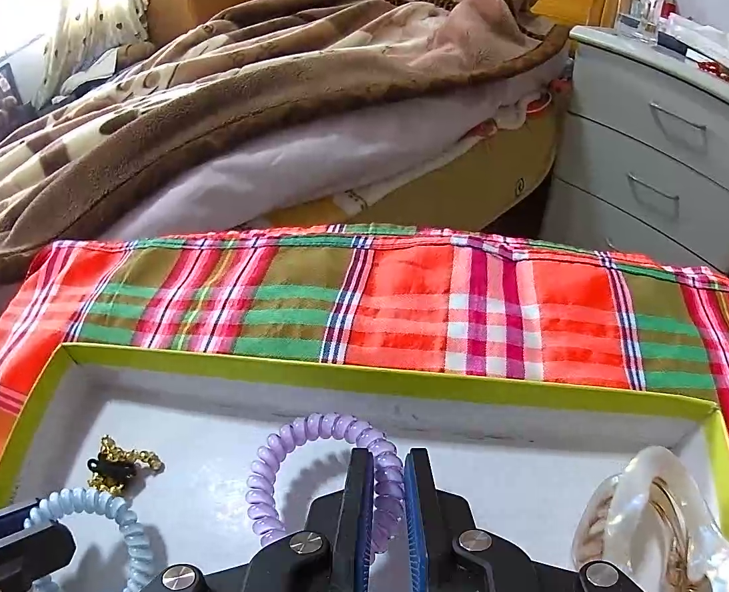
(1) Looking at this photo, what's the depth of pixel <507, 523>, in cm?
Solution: About 11.5 cm.
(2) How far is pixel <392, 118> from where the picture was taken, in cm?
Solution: Roughly 45.0 cm from the viewpoint.
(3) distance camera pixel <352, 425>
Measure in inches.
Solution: 5.0 in from the camera.
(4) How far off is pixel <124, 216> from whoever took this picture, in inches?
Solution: About 14.2 in from the camera.
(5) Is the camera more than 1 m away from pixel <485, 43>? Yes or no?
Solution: No.
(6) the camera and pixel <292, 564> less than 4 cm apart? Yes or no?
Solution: No.
